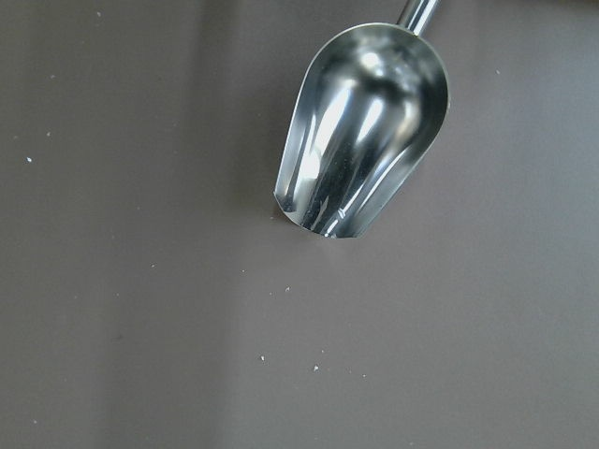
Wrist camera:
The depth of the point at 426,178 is 32.7 cm.
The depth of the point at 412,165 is 29.5 cm.
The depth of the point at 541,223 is 33.0 cm.
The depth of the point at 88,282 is 32.0 cm.
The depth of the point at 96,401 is 32.1 cm.
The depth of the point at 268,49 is 32.3 cm.
